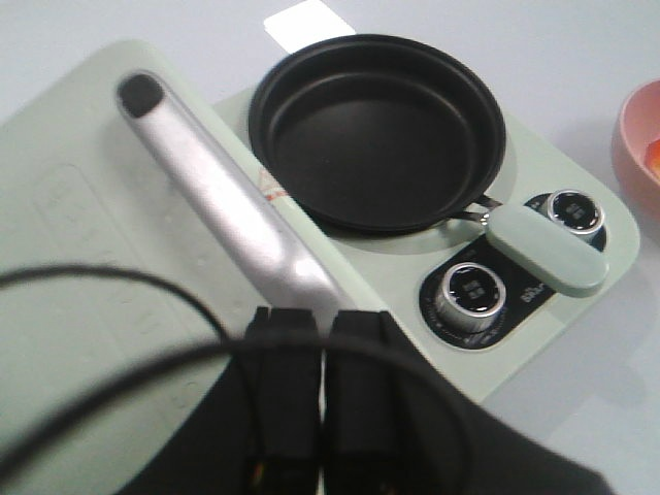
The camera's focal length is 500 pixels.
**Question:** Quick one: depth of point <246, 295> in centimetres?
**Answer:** 20.1 cm

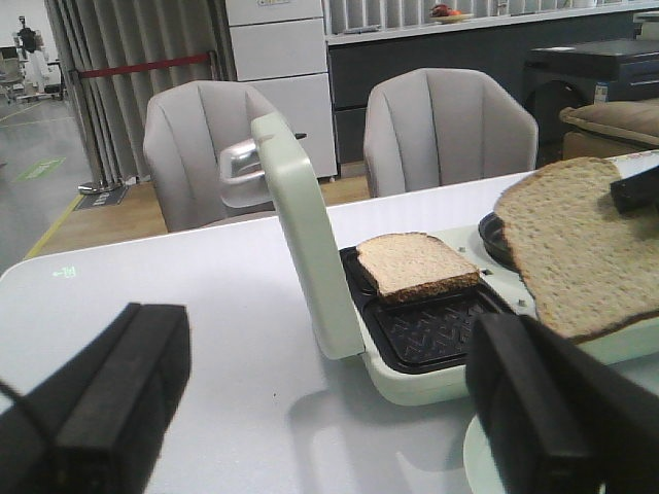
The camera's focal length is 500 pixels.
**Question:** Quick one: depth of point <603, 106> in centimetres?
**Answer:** 173.5 cm

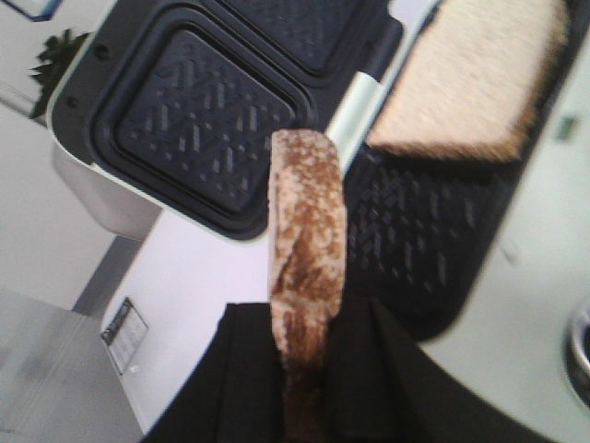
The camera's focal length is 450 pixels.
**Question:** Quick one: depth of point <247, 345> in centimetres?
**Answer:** 10.4 cm

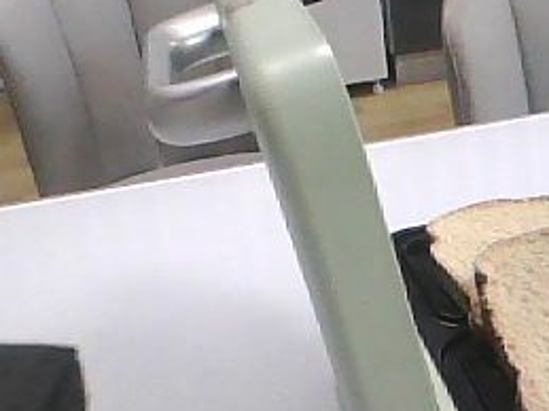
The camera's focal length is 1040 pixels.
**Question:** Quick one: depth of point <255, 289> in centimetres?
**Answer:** 70.9 cm

